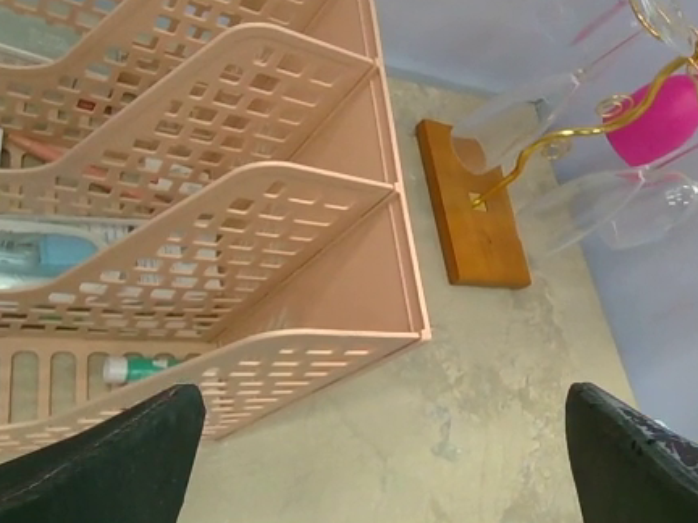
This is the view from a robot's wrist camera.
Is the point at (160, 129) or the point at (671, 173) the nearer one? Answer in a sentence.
Between the point at (160, 129) and the point at (671, 173), the lens is nearest to the point at (160, 129).
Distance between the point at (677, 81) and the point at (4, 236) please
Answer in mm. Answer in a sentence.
The direct distance between the point at (677, 81) and the point at (4, 236) works out to 582 mm.
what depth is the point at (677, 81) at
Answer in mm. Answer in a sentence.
Looking through the camera, the point at (677, 81) is about 579 mm away.
